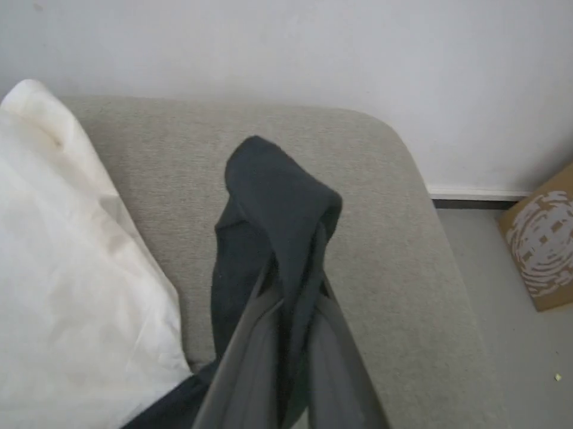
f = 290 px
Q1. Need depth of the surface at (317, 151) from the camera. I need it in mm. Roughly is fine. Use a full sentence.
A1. The surface at (317, 151) lies at roughly 319 mm from the camera.

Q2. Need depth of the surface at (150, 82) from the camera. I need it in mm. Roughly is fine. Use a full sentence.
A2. The surface at (150, 82) lies at roughly 428 mm from the camera.

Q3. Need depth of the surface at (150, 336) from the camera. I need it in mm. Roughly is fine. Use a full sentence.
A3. The surface at (150, 336) lies at roughly 195 mm from the camera.

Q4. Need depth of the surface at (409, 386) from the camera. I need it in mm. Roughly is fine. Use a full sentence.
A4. The surface at (409, 386) lies at roughly 207 mm from the camera.

